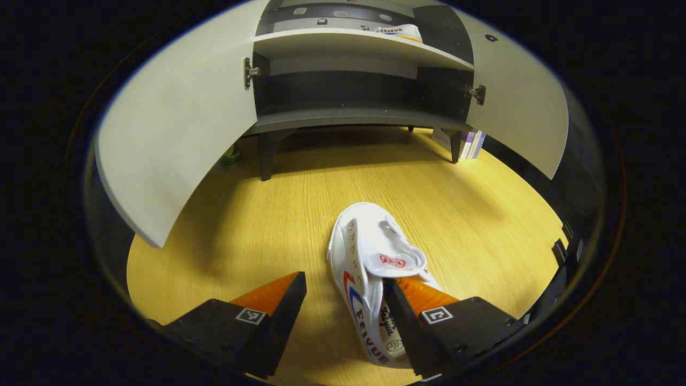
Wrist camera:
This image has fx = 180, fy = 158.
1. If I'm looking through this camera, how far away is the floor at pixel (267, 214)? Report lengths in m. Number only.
0.245
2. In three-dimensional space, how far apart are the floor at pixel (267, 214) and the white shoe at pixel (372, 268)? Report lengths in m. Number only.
0.189
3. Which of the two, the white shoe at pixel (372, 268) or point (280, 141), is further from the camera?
point (280, 141)
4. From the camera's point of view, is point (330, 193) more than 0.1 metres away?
yes
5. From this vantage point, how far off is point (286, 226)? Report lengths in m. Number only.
0.230
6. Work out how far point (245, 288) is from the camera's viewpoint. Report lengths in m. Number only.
0.150
